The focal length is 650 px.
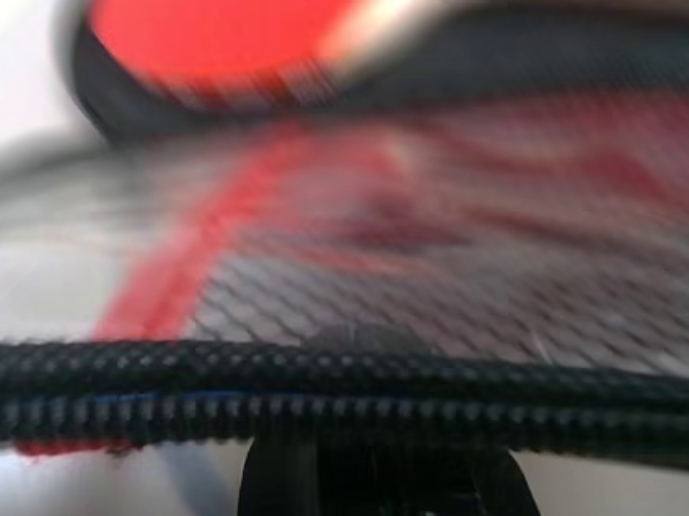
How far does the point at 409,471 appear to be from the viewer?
0.07 m

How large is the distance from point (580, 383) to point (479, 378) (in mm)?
16

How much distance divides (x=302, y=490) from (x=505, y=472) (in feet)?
0.07

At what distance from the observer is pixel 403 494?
0.07 m

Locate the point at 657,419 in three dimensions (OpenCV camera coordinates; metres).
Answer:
(0.038, 0.020, 0.080)

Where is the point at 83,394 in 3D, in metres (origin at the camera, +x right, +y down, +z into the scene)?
(-0.029, 0.015, 0.070)

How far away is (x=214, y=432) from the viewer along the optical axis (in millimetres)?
70

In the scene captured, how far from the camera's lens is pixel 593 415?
3.07 inches

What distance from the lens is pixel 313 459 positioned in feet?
0.23

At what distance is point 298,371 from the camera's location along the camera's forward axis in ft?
0.22

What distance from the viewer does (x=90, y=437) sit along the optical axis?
70mm

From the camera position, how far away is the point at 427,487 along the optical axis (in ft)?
0.22

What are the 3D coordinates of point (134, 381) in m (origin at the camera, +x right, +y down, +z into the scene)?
(-0.024, 0.014, 0.070)

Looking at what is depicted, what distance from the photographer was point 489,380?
75 millimetres

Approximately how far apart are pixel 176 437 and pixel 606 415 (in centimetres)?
5.1
